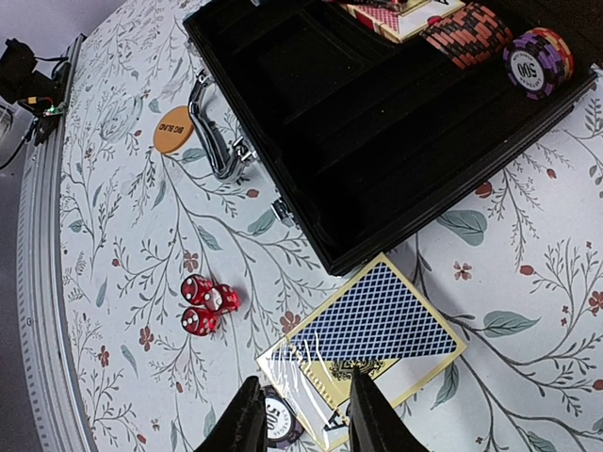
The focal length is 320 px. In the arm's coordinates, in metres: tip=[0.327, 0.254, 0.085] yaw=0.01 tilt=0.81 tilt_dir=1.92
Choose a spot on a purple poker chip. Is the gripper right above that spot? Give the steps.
Purple poker chip: pixel (285, 428)
Going straight down, the gripper lands at: (347, 365)
Gap right in the image: about -0.039 m
Gap up in the image: about -0.042 m
Image right, in the arm's axes = (cos(yaw), sin(yaw)) = (cos(0.01), sin(0.01)) = (1.000, 0.010)
Image up, in the arm's axes = (-sin(yaw), cos(yaw)) = (-0.010, 1.000)
Move = gap right * image right + gap up * image up = -0.039 * (1.000, 0.010) + (-0.042) * (-0.010, 1.000) = (-0.039, -0.042) m
Target = tip + move = (0.327, 0.254) + (-0.039, -0.042) = (0.288, 0.212) m
Length of the move = sqrt((-0.039)^2 + (-0.042)^2) = 0.057 m
Lined up (within 0.02 m)? 0.057 >= 0.02, so no
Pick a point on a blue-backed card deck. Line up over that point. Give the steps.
Blue-backed card deck: pixel (378, 327)
Going straight down, the gripper lands at: (347, 365)
Gap right in the image: about 0.016 m
Gap up in the image: about 0.018 m
Image right, in the arm's axes = (cos(yaw), sin(yaw)) = (cos(0.01), sin(0.01)) = (1.000, 0.010)
Image up, in the arm's axes = (-sin(yaw), cos(yaw)) = (-0.010, 1.000)
Move = gap right * image right + gap up * image up = 0.016 * (1.000, 0.010) + 0.018 * (-0.010, 1.000) = (0.016, 0.018) m
Target = tip + move = (0.327, 0.254) + (0.016, 0.018) = (0.343, 0.272) m
Length of the move = sqrt(0.016^2 + 0.018^2) = 0.024 m
Lined up to begin with (within 0.02 m)? 0.024 >= 0.02, so no
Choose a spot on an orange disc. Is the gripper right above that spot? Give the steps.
Orange disc: pixel (174, 129)
Going straight down, the gripper lands at: (347, 365)
Gap right in the image: about -0.145 m
Gap up in the image: about 0.185 m
Image right, in the arm's axes = (cos(yaw), sin(yaw)) = (cos(0.01), sin(0.01)) = (1.000, 0.010)
Image up, in the arm's axes = (-sin(yaw), cos(yaw)) = (-0.010, 1.000)
Move = gap right * image right + gap up * image up = -0.145 * (1.000, 0.010) + 0.185 * (-0.010, 1.000) = (-0.147, 0.184) m
Target = tip + move = (0.327, 0.254) + (-0.147, 0.184) = (0.180, 0.438) m
Length of the move = sqrt((-0.147)^2 + 0.184^2) = 0.236 m
Lined up (within 0.02 m)? 0.236 >= 0.02, so no
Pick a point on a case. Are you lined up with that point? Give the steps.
Case: pixel (349, 159)
Going straight down, the gripper lands at: (347, 365)
Gap right in the image: about 0.008 m
Gap up in the image: about 0.108 m
Image right, in the arm's axes = (cos(yaw), sin(yaw)) = (cos(0.01), sin(0.01)) = (1.000, 0.010)
Image up, in the arm's axes = (-sin(yaw), cos(yaw)) = (-0.010, 1.000)
Move = gap right * image right + gap up * image up = 0.008 * (1.000, 0.010) + 0.108 * (-0.010, 1.000) = (0.007, 0.108) m
Target = tip + move = (0.327, 0.254) + (0.007, 0.108) = (0.334, 0.362) m
Length of the move = sqrt(0.007^2 + 0.108^2) = 0.108 m
Lined up (within 0.02 m)? 0.108 >= 0.02, so no
